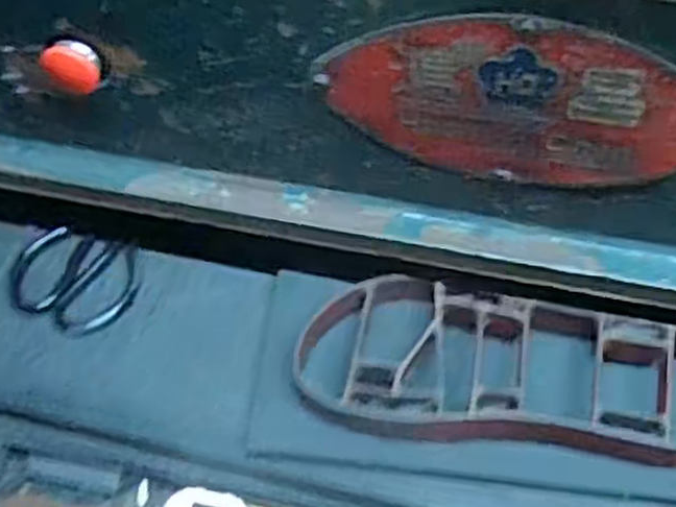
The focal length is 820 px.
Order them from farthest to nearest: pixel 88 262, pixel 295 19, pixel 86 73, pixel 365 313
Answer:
pixel 88 262
pixel 365 313
pixel 86 73
pixel 295 19

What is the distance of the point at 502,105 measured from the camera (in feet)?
1.60

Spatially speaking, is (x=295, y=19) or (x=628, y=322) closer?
(x=295, y=19)

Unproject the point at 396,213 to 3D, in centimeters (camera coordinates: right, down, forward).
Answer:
(4.1, -2.8, 58.1)

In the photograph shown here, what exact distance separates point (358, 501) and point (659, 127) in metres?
0.32

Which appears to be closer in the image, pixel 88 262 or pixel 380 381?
pixel 380 381

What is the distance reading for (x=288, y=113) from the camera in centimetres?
53.8

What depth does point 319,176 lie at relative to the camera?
1.918ft

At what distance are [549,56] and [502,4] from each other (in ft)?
0.13

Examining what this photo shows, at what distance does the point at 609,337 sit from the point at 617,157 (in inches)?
5.43

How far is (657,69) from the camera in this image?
0.44 meters

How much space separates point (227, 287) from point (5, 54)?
0.23m

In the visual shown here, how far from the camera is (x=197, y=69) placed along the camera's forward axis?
0.52 meters

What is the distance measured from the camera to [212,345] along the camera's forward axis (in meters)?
0.62

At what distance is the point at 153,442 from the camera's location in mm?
606

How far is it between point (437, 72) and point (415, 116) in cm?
3.8

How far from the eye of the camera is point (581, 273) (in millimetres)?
564

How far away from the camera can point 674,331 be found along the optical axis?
0.57m

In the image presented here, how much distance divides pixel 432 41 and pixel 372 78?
0.153 ft

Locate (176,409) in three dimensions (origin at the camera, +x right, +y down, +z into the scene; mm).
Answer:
(-119, 115, 604)

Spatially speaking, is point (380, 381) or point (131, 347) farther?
point (131, 347)

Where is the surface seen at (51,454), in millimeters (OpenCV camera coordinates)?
(-217, 152, 620)

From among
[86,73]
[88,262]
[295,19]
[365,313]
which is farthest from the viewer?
[88,262]
